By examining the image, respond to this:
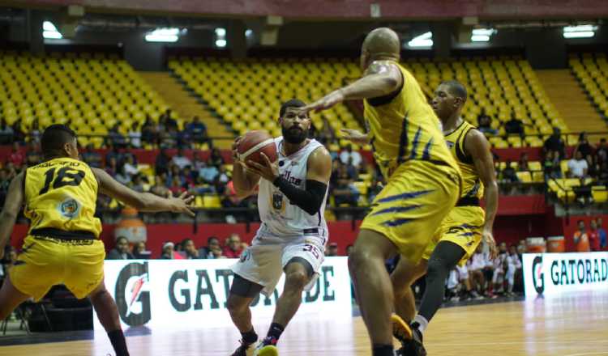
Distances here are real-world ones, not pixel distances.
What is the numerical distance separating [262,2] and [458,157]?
21.6m

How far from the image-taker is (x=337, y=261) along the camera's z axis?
54.2 ft

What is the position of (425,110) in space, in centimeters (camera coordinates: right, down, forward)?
(75, -42, 557)

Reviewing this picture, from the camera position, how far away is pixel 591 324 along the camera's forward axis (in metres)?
10.1

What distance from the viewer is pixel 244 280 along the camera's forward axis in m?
7.09

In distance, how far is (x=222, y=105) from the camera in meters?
28.4

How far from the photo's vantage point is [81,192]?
19.9ft

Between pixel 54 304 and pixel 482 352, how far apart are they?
8.61m

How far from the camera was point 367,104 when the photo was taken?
5.55 meters

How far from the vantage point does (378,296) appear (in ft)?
16.9

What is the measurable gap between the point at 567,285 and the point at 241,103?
12.1 m

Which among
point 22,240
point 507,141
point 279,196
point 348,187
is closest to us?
point 279,196

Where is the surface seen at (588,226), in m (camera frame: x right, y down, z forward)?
(7.95, 1.35, 25.14)

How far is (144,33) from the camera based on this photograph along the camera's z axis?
111 feet

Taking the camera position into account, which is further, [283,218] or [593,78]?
[593,78]

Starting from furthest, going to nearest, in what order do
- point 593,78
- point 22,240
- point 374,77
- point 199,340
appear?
point 593,78, point 22,240, point 199,340, point 374,77

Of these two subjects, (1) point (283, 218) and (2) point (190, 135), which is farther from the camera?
(2) point (190, 135)

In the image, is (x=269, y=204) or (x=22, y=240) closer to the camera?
(x=269, y=204)

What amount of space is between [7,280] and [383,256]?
103 inches

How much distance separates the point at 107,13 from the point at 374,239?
24834 mm

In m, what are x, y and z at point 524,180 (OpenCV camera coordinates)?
(6.22, 0.06, 25.41)

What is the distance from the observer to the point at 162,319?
13656 mm

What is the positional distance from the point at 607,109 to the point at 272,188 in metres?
26.8
